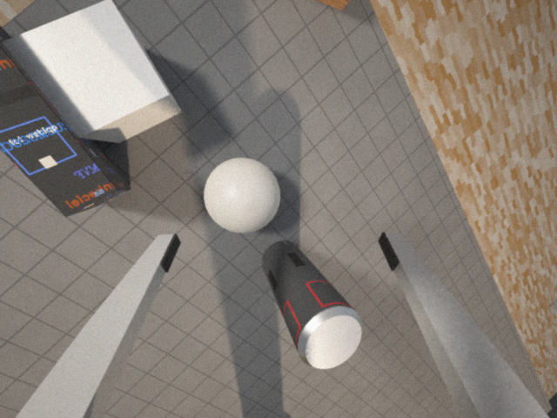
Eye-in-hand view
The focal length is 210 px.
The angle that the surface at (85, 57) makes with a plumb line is 90 deg.
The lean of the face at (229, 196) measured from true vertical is 64 deg.
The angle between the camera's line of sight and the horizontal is 69 deg.
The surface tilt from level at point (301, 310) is 90 deg.
